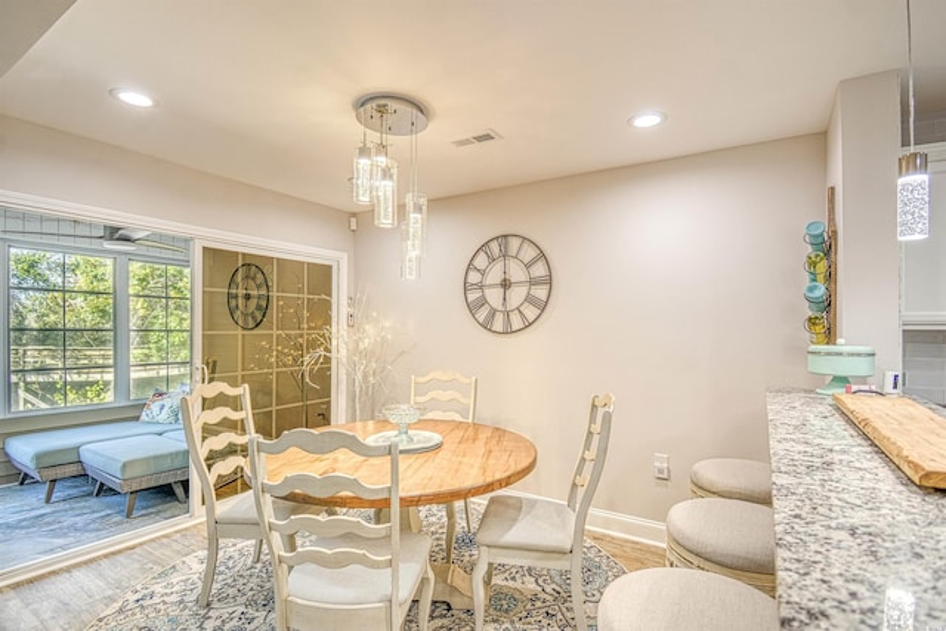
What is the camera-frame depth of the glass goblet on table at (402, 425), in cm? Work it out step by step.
Edges: (403, 404), (403, 443)
Real size across the view ~ 19.5 cm
Apparent size = 443 - 404 = 39 px
Focal length ~ 470 px
Depth = focal length * real size / apparent size = 470 * 19.5 / 39 = 235.0 cm
